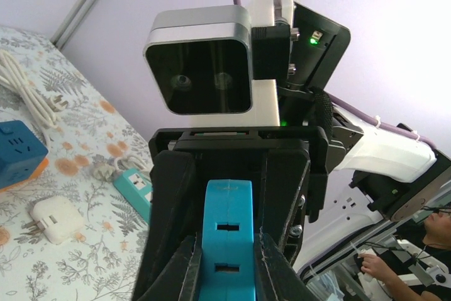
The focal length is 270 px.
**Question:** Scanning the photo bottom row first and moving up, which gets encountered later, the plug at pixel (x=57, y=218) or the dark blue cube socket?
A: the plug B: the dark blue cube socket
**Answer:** B

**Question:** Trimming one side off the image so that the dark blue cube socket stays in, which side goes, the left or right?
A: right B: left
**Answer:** A

